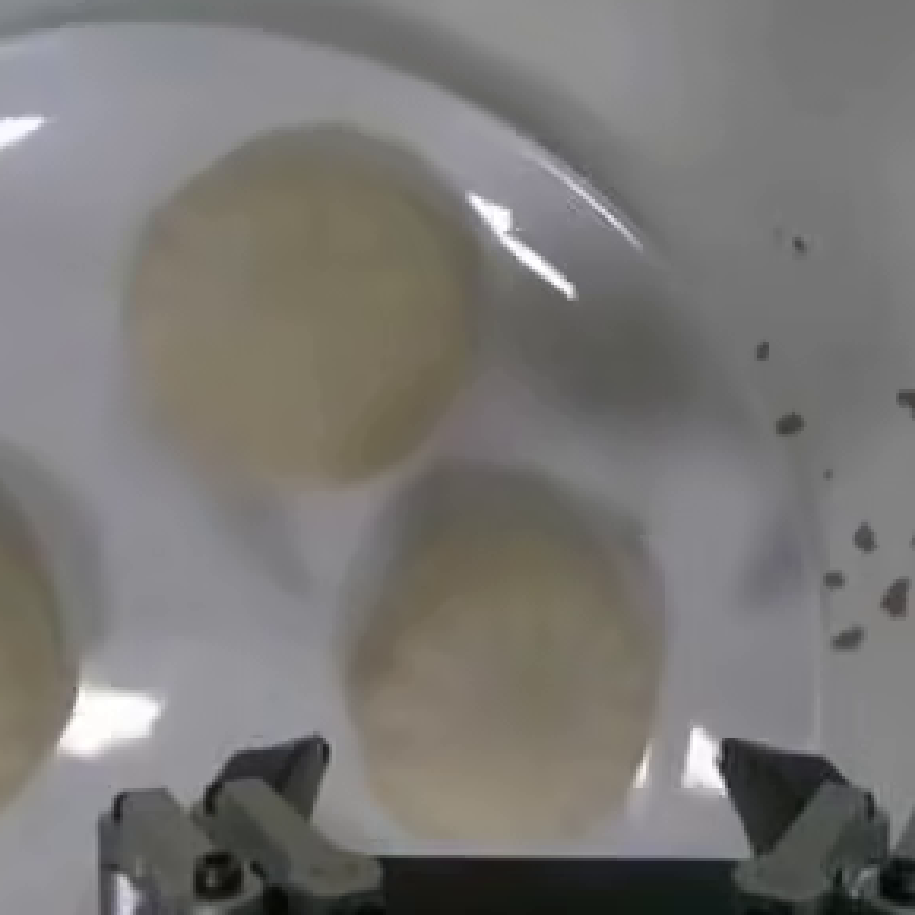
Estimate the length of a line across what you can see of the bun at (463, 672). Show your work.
Actual span: about 8.4 cm
Opposite edges: (349, 672), (656, 672)
Span in pixels = 656 - 349 = 307 px
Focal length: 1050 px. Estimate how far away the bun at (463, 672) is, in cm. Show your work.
Distance = focal length * actual span / span in pixels = 1050 * 8.4 / 307 = 28.7 cm
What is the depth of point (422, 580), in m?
0.276
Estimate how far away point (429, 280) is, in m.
0.253
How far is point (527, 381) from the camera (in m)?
0.276
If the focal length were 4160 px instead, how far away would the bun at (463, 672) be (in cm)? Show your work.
Distance = focal length * actual span / span in pixels = 4160 * 8.4 / 307 = 113.8 cm
